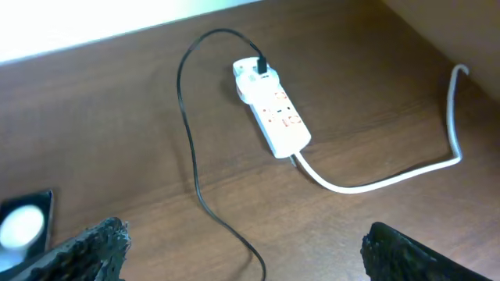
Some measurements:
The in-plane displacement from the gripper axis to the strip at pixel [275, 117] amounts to 4.3cm right and 6.9cm down.
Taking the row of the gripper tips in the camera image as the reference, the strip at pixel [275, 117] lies above it.
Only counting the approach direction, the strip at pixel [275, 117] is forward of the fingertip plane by 32.4cm.
